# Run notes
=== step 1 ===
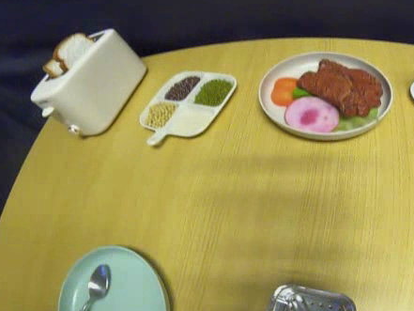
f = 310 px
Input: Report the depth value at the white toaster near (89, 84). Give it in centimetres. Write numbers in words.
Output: Fifty-seven centimetres
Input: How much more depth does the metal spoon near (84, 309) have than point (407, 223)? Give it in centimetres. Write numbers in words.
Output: Eight centimetres
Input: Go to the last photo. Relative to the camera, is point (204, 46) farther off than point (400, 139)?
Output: Yes
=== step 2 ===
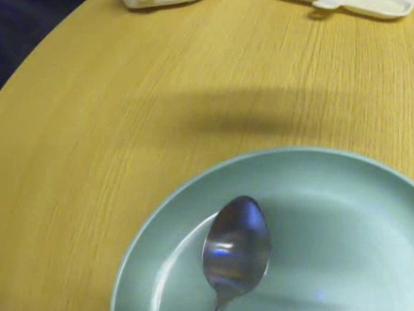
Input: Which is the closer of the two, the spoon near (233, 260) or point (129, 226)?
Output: The spoon near (233, 260)
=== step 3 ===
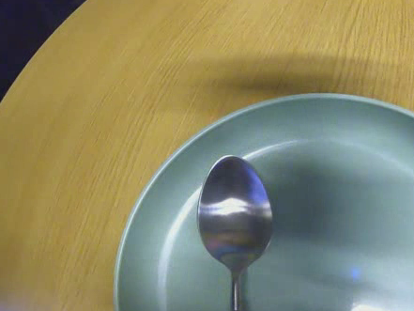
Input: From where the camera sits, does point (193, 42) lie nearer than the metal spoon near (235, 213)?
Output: No
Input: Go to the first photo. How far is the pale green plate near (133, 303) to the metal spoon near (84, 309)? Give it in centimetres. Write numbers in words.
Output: Nine centimetres
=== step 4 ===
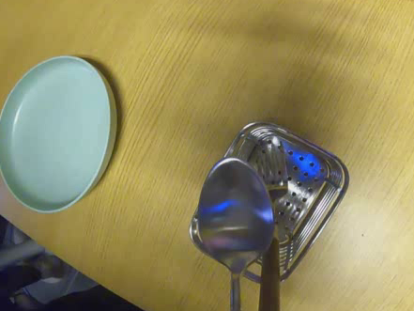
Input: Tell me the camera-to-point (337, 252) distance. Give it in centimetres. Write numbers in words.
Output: Twenty-five centimetres
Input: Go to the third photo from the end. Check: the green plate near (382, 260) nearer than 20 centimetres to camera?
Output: Yes
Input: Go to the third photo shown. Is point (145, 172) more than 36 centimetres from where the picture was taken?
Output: No
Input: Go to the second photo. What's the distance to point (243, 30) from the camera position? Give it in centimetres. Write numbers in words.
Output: Thirty centimetres
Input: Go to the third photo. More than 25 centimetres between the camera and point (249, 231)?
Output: No
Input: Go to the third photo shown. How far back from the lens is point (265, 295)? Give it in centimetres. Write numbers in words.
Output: Fourteen centimetres
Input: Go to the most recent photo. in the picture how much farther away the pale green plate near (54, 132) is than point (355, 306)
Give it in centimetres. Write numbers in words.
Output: Twelve centimetres
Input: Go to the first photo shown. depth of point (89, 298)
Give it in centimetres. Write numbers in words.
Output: Thirty-nine centimetres
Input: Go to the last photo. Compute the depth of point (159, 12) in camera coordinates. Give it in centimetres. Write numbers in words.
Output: Thirty-three centimetres
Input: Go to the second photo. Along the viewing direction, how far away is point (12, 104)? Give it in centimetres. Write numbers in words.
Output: Thirty-eight centimetres
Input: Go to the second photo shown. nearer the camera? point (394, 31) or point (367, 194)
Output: Point (367, 194)
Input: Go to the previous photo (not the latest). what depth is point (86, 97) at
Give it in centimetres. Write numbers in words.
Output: Twenty-nine centimetres
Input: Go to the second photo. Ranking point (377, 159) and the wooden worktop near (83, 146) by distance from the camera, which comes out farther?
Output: The wooden worktop near (83, 146)
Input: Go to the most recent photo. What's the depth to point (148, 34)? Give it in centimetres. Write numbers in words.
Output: Thirty-three centimetres
